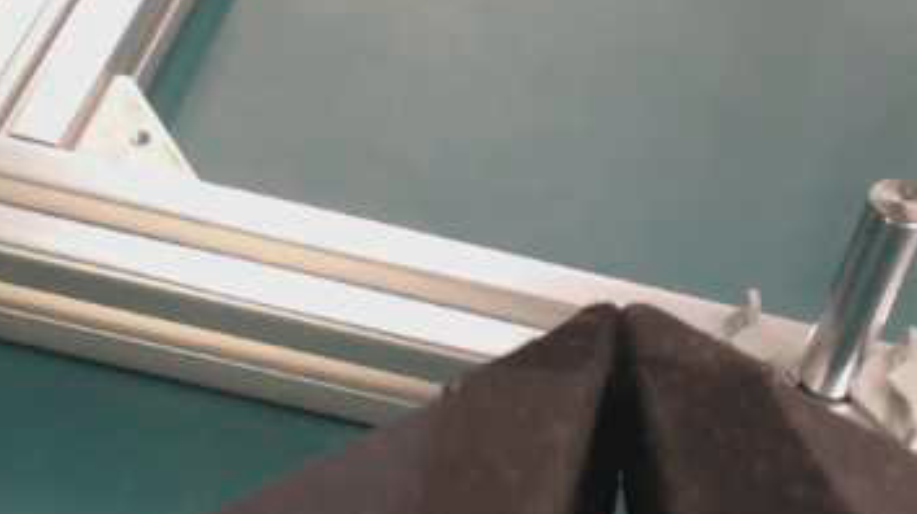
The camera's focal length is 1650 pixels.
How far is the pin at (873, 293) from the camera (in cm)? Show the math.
Real span ≈ 1.2 cm
Edge pixels: (835, 279), (896, 303)
Span in the image = sqrt((896 - 835)^2 + (303 - 279)^2) = 66 px
Depth = focal length * real span / span in the image = 1650 * 1.2 / 66 = 30.0 cm
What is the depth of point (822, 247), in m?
0.400
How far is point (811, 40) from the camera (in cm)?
45.3
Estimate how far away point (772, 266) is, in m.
0.394
